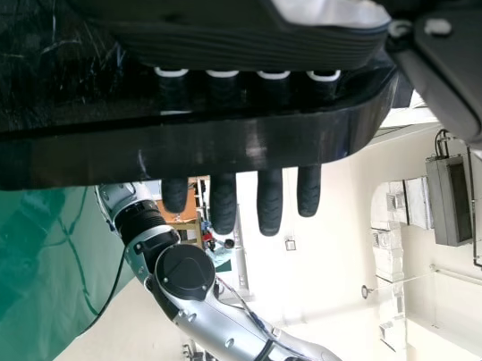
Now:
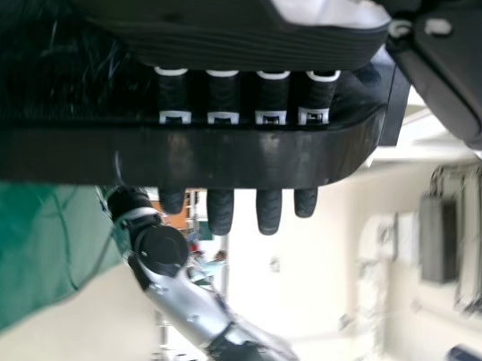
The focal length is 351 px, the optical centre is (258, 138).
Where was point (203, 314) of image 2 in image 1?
[239, 336]
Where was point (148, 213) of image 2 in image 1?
[163, 231]
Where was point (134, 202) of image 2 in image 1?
[146, 221]
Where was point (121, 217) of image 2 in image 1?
[133, 241]
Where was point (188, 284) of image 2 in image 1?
[217, 305]
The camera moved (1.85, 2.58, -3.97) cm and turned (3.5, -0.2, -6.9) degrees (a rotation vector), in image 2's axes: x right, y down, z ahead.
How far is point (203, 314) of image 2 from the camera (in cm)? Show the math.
In image 1: (239, 336)
Lens distortion: too large to triangulate
Depth by eye ≈ 34.2 cm
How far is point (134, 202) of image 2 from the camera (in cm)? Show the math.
In image 1: (146, 221)
Lens distortion: too large to triangulate
Depth by eye ≈ 41.2 cm
